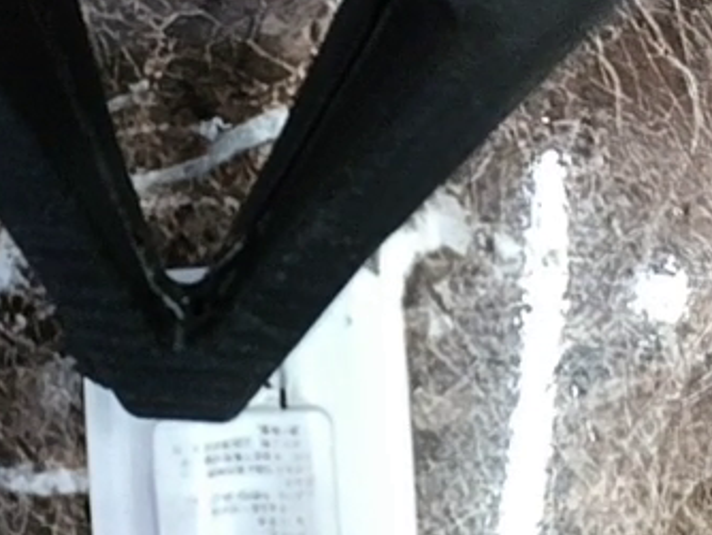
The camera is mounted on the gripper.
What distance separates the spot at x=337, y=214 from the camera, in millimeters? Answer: Close to 65 mm.
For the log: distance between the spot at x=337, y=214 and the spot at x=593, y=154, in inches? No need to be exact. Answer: approx 3 in
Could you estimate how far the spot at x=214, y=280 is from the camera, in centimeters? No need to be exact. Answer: The camera is 8 cm from the spot at x=214, y=280.
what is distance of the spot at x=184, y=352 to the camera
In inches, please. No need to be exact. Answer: The camera is 3 in from the spot at x=184, y=352.
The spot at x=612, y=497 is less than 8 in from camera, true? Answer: yes
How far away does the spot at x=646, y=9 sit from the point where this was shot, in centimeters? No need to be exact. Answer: Roughly 14 cm from the viewpoint.
